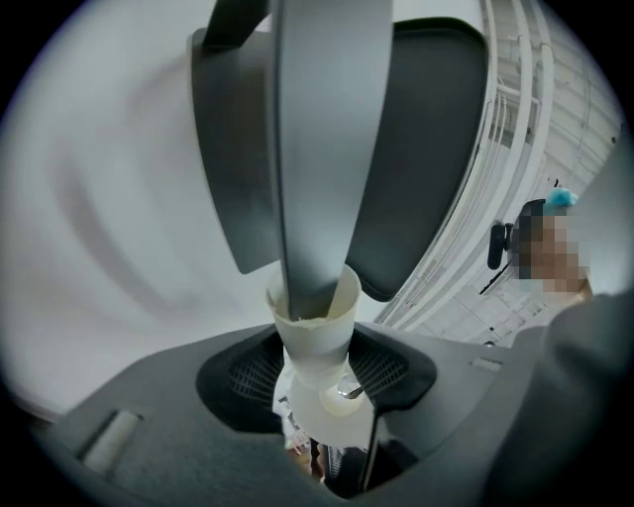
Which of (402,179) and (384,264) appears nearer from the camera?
(402,179)

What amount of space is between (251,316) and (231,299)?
0.184 ft

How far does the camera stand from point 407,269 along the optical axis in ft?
0.28

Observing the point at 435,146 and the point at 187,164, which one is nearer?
the point at 435,146

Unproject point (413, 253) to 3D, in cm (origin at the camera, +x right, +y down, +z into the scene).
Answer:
(5.5, 0.1, 7.7)

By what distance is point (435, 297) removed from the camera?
154.0 centimetres

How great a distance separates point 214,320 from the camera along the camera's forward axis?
161 millimetres

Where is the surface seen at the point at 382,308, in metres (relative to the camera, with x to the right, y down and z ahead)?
(1.070, 0.929, 2.248)

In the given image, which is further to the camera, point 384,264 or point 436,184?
point 384,264

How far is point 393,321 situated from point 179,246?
2.88 m

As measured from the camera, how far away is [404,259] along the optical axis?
8.3 centimetres

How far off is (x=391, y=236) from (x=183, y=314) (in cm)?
21.4

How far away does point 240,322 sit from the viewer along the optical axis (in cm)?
19.5

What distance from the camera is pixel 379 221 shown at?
0.285 ft

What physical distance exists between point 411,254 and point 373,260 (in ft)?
0.10

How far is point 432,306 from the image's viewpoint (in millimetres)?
1568

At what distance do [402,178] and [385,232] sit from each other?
0.107ft

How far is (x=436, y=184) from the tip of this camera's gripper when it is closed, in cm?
11.0

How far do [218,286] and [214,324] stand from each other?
6.5 cm

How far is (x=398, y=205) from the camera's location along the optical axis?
0.238 ft

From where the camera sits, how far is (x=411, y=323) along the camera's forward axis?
1.93m

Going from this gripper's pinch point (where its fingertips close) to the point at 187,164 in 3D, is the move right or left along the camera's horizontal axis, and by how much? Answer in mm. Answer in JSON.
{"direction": "left", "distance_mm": 105}

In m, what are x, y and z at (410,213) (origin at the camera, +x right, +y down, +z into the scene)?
(0.048, -0.020, 0.069)

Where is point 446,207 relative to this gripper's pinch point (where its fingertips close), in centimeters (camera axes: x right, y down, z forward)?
(5.0, -7.4, -5.6)
